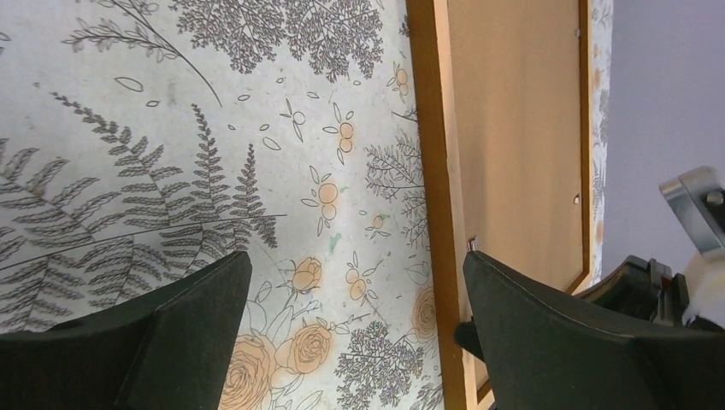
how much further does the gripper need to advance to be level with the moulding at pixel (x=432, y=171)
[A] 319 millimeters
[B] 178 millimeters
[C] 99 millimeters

C

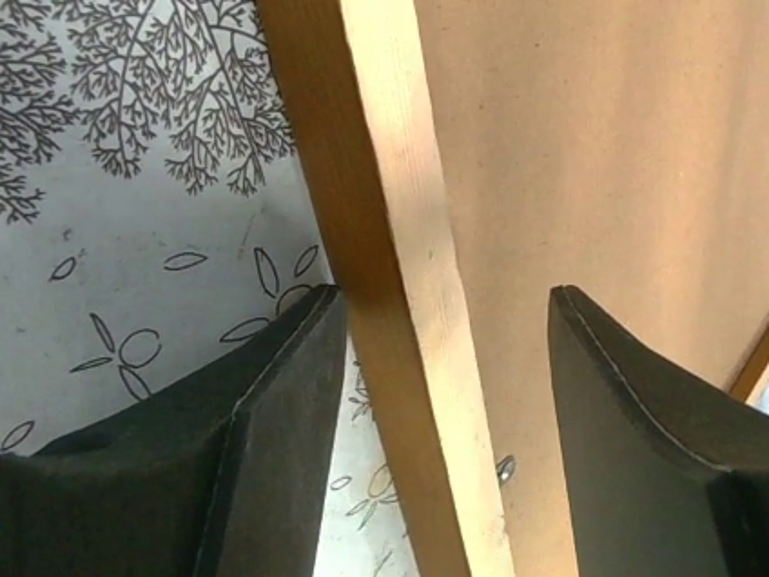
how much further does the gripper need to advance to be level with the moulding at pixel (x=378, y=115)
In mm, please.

7 millimeters

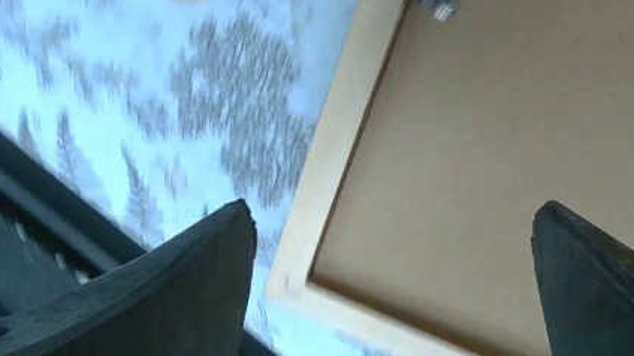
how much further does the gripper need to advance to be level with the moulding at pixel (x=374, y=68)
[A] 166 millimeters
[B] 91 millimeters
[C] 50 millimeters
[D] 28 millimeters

B

